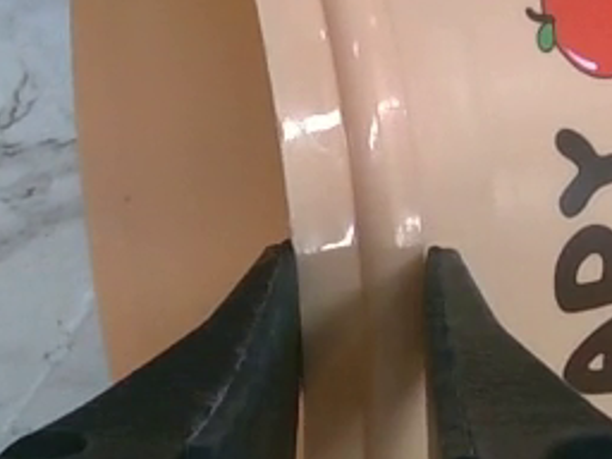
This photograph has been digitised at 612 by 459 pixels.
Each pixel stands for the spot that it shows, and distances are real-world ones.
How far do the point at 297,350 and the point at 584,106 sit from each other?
7.0cm

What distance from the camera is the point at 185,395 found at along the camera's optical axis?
0.091 metres

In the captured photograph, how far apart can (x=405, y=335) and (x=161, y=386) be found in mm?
59

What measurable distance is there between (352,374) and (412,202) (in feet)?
0.092

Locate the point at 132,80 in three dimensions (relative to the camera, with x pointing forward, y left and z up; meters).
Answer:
(0.275, 0.050, 0.044)

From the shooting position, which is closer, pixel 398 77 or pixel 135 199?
pixel 398 77

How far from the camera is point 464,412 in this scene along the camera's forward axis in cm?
8.4

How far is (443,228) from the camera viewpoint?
0.148 m

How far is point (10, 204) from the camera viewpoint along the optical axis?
35.3 centimetres

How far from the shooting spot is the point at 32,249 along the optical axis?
0.355m

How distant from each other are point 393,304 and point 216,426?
65 mm

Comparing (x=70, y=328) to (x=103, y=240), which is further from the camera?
(x=70, y=328)

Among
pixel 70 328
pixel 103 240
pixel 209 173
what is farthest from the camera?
pixel 70 328

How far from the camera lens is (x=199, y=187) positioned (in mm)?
273

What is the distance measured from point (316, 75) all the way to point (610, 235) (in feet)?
0.206

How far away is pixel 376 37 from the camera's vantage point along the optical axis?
0.142 metres

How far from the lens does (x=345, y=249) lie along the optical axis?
5.57 inches

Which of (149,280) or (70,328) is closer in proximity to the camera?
(149,280)

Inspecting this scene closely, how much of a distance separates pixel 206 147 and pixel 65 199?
0.109 m

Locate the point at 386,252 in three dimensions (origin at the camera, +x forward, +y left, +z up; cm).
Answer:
(14.2, -1.2, -0.3)

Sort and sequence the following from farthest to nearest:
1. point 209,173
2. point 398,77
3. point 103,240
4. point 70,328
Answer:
point 70,328 > point 103,240 > point 209,173 > point 398,77

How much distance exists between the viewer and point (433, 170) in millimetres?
146

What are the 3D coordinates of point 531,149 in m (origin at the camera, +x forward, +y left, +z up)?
(0.156, -0.038, 0.014)
